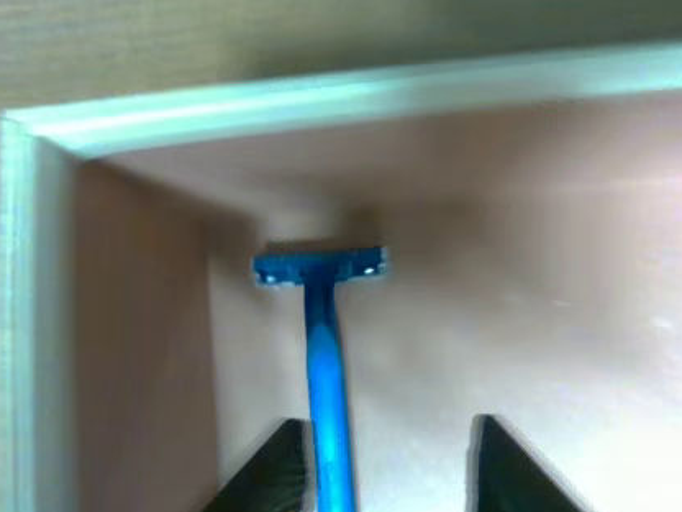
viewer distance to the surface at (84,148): 10.2 cm
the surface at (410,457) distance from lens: 16.5 cm
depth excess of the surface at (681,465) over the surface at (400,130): 5.0 cm
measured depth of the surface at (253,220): 17.7 cm
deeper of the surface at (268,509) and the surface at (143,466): The surface at (143,466)
